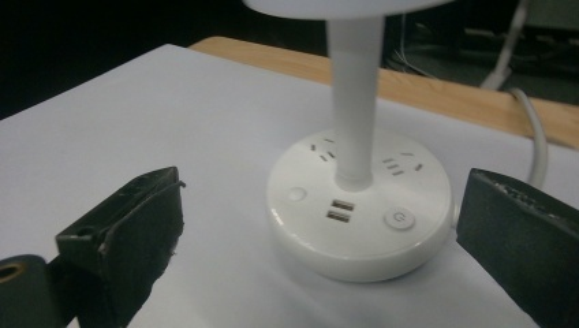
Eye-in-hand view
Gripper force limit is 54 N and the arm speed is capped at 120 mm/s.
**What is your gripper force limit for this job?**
The gripper force limit is 54 N.

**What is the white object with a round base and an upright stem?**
A desk lamp with outlets

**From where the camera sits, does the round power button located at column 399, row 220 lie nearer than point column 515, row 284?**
no

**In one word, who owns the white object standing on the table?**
Unknown

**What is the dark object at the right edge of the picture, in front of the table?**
One of your gripper fingers

